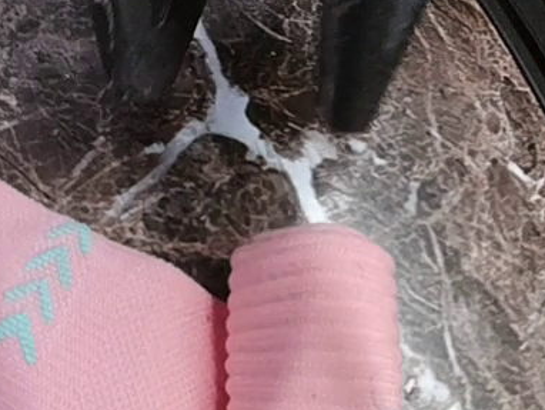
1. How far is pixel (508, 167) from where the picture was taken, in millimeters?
148 millimeters.
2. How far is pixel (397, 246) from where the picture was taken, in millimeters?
131 millimeters.
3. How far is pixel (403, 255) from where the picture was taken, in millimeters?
131 millimeters.
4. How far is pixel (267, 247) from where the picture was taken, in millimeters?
98 millimeters.
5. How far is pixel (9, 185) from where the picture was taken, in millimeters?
122 millimeters.
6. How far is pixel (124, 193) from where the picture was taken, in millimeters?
126 millimeters.
